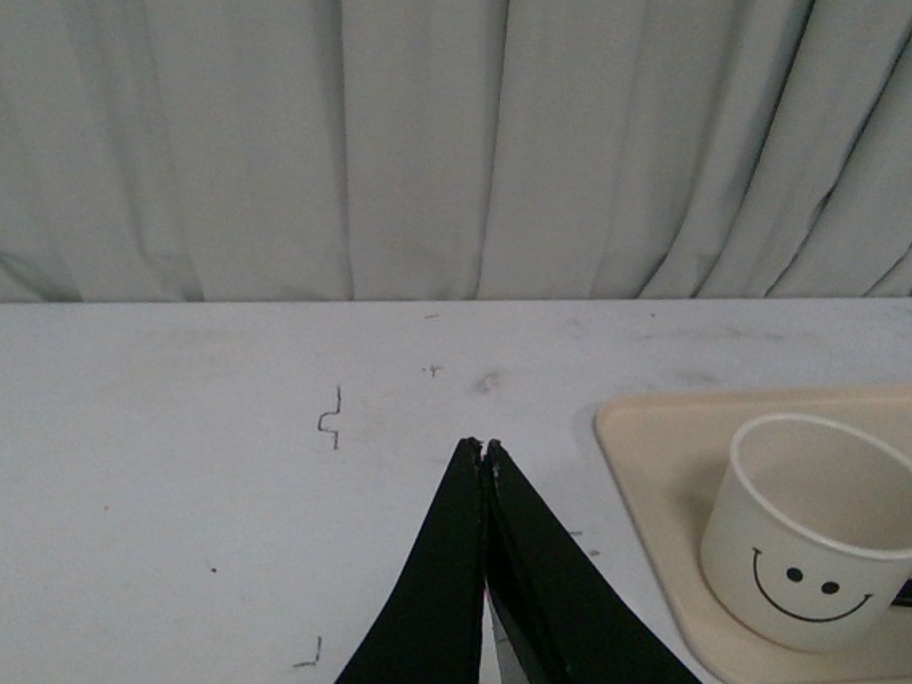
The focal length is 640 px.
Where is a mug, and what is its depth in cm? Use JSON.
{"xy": [807, 548], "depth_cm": 28.3}
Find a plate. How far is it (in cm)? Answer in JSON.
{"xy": [657, 468], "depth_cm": 43.3}
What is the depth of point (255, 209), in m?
0.546
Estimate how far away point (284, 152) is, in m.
0.516
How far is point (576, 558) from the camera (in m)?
0.073
